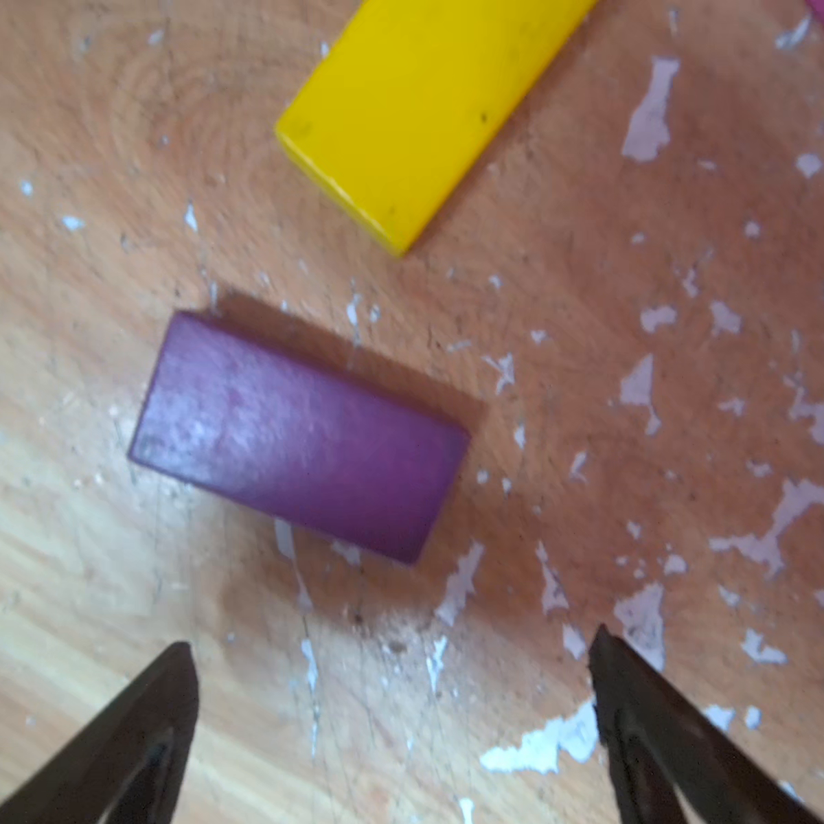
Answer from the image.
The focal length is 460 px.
Q1. Which way must you shift to be aligned with the dark purple block at x=260, y=427: left or right?
A1. left

Q2. How far in front of the tool tip does the long yellow block at x=425, y=75 sit along the gripper's axis, ignoring sideways offset? Measure in cm.
A2. approximately 3.3 centimeters

Q3. Compute the distance along the gripper's forward axis from the finger tips to the dark purple block at x=260, y=427. Measure in cm.
A3. approximately 1.3 centimeters

Q4. For the tool to point directly at the long yellow block at x=425, y=75, does it move up or down in the camera picture?
A4. up

Q5. Give the lateral move that would center the gripper on the long yellow block at x=425, y=75. Measure in cm.
A5. right by 0.4 centimeters

